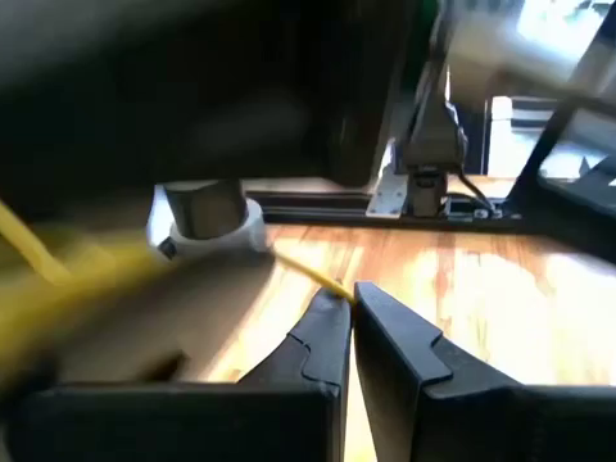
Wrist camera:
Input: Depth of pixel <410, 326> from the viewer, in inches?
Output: 3.0 inches
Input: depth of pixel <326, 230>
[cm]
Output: 56.9 centimeters
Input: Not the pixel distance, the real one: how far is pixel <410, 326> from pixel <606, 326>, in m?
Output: 0.397 meters
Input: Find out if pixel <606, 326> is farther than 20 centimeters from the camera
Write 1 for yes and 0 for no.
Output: 1
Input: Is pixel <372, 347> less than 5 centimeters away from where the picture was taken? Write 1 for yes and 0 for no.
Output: 0
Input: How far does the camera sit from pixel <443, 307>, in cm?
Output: 42.1 centimeters
